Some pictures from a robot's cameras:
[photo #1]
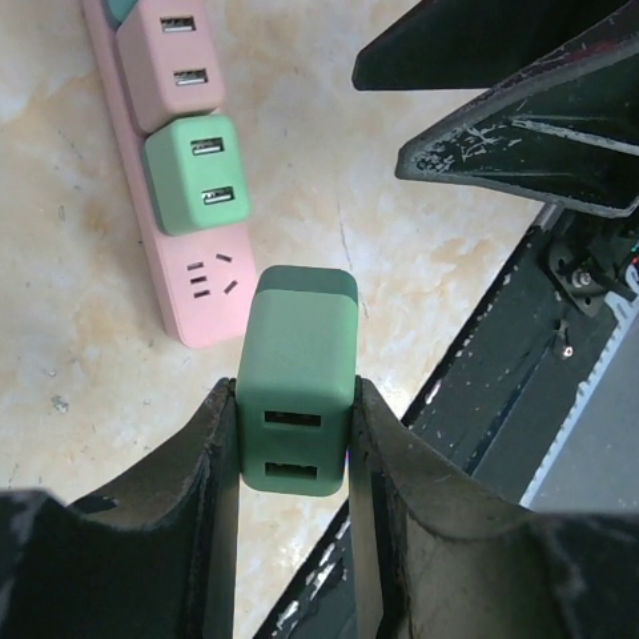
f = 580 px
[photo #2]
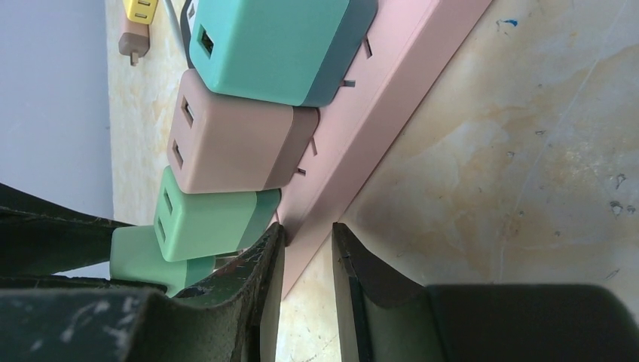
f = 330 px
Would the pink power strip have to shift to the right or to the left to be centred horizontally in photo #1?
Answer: right
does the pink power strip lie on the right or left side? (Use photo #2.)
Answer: right
